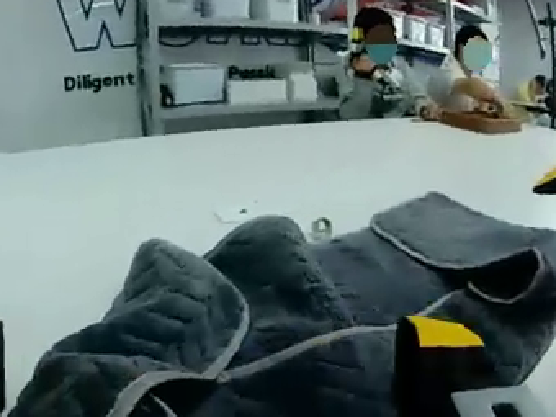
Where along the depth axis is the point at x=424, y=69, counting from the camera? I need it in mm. Roughly 3589 millimeters from the viewpoint.
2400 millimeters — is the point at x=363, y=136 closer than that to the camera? yep
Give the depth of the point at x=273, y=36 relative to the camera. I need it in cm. Its depth is about 271.3 centimeters.
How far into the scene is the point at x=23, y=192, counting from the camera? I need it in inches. 17.9 inches, roughly.
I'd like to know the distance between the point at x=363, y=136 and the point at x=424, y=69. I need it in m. About 3.340 meters apart.
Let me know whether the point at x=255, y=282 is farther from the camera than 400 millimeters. nope
